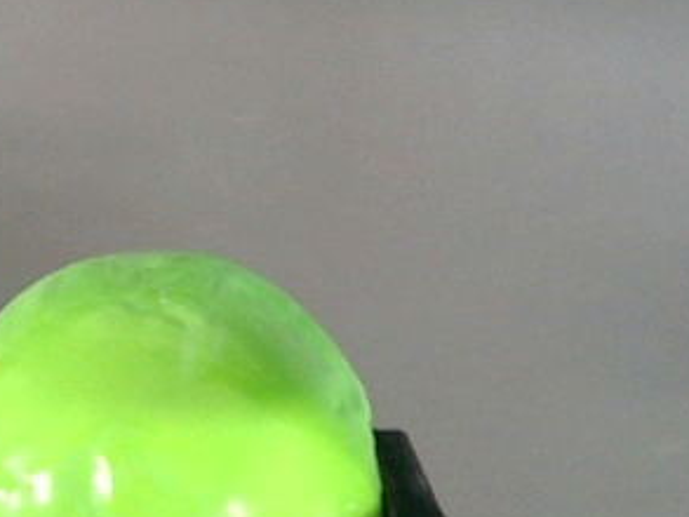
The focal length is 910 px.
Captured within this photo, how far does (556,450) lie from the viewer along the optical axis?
0.56 m

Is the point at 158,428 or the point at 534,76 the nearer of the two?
the point at 158,428

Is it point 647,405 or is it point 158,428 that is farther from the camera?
point 647,405

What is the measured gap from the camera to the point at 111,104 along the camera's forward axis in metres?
0.47

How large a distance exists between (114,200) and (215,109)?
7.6 cm

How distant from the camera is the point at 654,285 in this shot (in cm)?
53.5

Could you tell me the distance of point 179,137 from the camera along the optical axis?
48.2cm

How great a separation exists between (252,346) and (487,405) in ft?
1.37

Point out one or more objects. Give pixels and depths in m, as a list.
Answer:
- apple (142, 497): 0.125 m

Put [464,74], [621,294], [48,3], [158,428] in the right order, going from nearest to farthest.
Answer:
[158,428] → [48,3] → [464,74] → [621,294]

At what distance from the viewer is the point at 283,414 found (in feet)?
0.46

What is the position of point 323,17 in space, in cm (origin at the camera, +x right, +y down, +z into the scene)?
(-1.1, -12.6, 47.0)

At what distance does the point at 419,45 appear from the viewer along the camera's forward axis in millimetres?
479

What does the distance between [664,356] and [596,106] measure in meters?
0.15

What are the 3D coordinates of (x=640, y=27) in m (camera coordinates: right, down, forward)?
(0.152, -0.121, 0.488)

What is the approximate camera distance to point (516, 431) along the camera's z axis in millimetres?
557

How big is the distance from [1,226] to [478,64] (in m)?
0.27

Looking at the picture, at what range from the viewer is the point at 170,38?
0.47 metres
